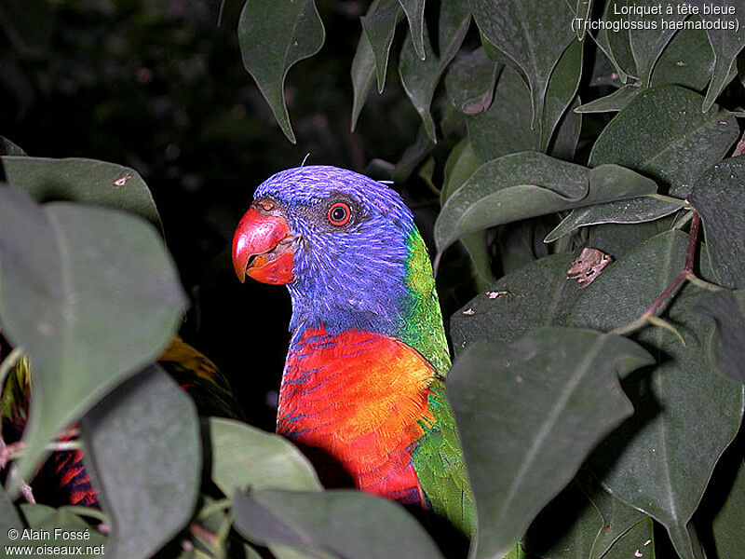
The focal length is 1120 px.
> Along the viewing direction, how far away is the spot at pixel (x=672, y=429)?
Options: 7.8 cm | 13.4 cm | 22.8 cm
22.8 cm
> Farther one, the parrot @ (x=360, y=338) or the spot at pixel (x=129, y=442)?
Options: the parrot @ (x=360, y=338) | the spot at pixel (x=129, y=442)
the parrot @ (x=360, y=338)
> Which is the more distant of the spot at pixel (x=317, y=234) and the spot at pixel (x=174, y=433)?
Options: the spot at pixel (x=174, y=433) | the spot at pixel (x=317, y=234)
the spot at pixel (x=317, y=234)
> need distance the spot at pixel (x=317, y=234) to the parrot @ (x=360, y=338)
Options: 3.3 cm | 1.6 cm
3.3 cm
> How far would I have to move to get from the spot at pixel (x=174, y=433) to the spot at pixel (x=129, y=442) in a straight line in cm?
0.8 cm
